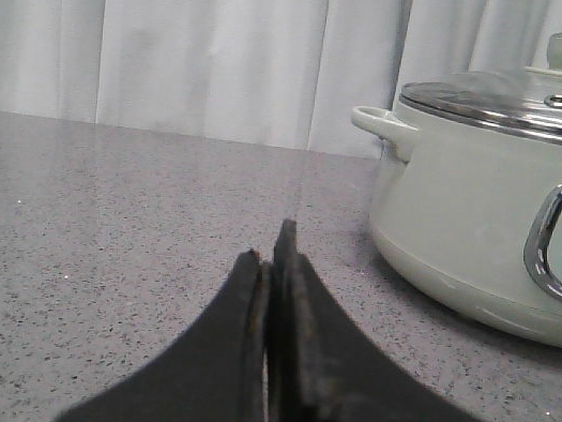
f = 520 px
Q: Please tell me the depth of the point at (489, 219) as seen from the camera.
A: Approximately 312 mm.
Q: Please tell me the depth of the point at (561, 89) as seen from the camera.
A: Approximately 345 mm.
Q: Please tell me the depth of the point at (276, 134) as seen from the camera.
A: Approximately 792 mm.
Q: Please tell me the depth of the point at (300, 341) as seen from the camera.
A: Approximately 85 mm.
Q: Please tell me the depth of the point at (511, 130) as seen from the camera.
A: Approximately 299 mm.
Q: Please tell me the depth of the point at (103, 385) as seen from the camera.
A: Approximately 255 mm.
